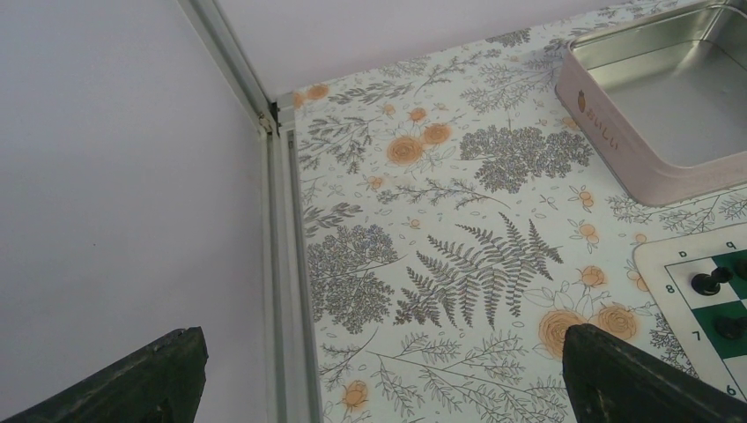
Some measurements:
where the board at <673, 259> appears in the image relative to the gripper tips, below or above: Above
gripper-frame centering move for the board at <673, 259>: Right 0.24 metres, down 0.10 metres
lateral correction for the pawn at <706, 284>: Right
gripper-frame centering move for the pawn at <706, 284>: Right 0.25 metres, down 0.10 metres
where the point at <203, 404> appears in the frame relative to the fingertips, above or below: Below
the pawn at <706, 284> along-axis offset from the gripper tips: 0.17 metres
